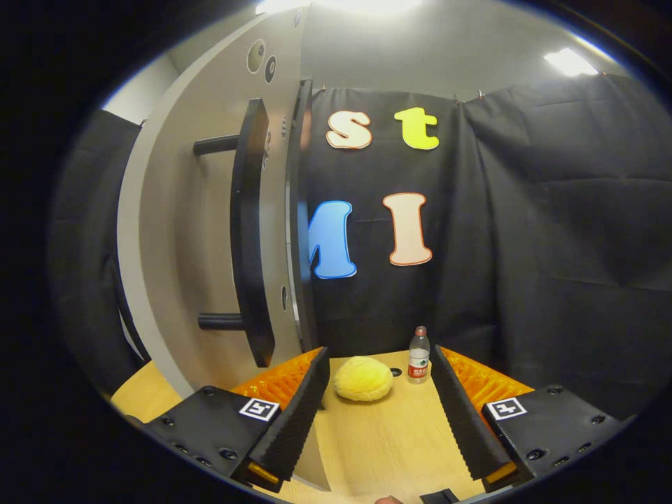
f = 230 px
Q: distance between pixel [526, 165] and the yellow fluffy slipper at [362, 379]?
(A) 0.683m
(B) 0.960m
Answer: B
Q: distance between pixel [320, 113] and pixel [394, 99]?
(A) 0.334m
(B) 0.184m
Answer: A
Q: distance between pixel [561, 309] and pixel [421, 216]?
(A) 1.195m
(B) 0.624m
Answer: B
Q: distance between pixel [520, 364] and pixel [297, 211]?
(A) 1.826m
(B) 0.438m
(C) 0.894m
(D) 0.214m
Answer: C
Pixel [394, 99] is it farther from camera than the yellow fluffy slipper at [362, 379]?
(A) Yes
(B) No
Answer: A
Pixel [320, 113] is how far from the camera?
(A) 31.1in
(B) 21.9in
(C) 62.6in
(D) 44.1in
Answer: A
